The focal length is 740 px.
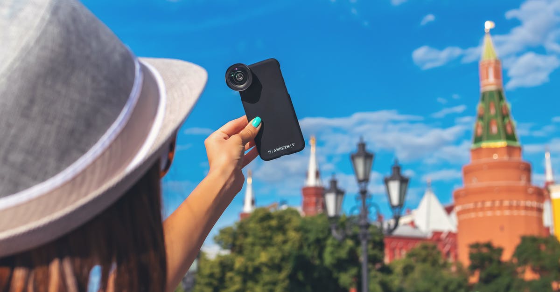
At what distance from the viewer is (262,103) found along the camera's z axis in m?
1.74

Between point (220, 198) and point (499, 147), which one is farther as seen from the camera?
point (499, 147)

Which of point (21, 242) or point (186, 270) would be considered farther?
point (186, 270)

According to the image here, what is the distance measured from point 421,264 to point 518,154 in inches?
566

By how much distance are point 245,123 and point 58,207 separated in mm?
642

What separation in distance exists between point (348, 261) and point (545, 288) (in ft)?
55.6

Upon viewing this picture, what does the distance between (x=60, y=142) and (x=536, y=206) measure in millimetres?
62789

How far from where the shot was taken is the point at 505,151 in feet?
200

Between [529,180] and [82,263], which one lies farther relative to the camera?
[529,180]

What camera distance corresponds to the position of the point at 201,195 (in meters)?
1.51

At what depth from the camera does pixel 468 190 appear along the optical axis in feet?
201

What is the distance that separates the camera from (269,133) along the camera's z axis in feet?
5.67

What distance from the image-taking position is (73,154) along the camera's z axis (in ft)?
3.92

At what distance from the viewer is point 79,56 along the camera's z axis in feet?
4.02

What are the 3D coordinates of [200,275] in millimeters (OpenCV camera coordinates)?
(-3667, 5958, 34062)

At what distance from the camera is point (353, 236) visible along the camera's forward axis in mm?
35875

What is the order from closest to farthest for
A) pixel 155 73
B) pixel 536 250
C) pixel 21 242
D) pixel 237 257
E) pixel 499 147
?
pixel 21 242, pixel 155 73, pixel 237 257, pixel 536 250, pixel 499 147

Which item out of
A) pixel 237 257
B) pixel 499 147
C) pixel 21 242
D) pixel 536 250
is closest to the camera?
pixel 21 242

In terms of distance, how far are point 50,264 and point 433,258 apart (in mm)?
58422

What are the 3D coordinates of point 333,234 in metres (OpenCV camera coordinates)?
(1.09, 1.78, 14.94)

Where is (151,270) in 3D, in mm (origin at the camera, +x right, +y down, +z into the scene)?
(-229, 223, 1315)

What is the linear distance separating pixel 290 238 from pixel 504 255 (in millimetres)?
30241

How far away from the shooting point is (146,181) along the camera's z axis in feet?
4.45
